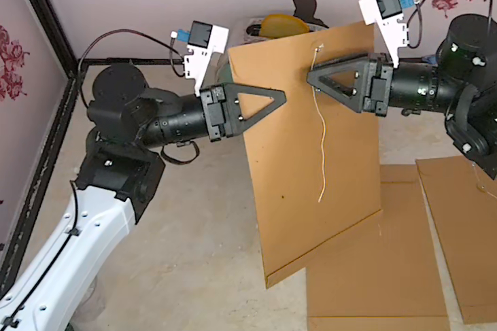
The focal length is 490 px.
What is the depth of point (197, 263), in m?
0.912
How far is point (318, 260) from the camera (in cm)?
90.9
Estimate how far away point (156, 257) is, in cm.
91.6
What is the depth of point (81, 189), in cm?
53.6
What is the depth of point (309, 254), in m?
0.707
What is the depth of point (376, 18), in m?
0.583
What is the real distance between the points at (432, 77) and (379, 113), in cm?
7.9
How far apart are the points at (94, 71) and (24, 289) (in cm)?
85.7
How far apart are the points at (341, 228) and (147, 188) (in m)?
0.323
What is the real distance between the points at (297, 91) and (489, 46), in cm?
23.1
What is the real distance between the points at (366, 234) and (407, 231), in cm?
8.0
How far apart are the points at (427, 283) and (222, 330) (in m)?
0.370
